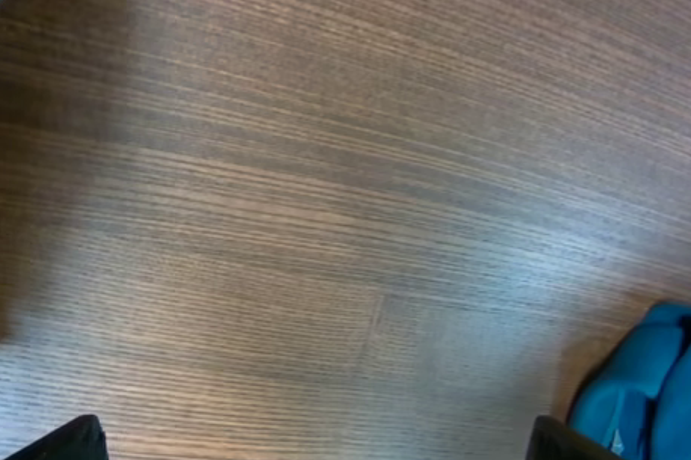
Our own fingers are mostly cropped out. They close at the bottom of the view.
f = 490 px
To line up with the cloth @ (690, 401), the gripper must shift right.
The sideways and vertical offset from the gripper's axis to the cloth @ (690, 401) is 8 in to the right and 5 in down.
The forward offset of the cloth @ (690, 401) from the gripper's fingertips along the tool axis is 6 in.
